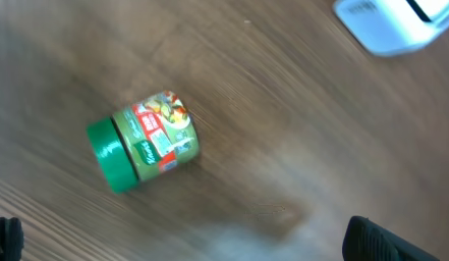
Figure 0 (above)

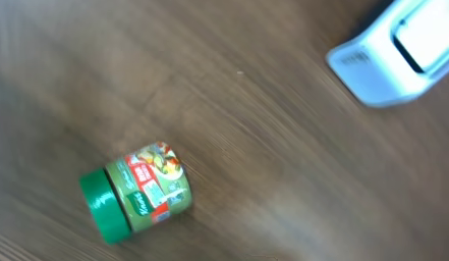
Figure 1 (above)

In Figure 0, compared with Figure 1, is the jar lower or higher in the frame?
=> higher
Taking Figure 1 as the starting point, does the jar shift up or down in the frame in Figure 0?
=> up
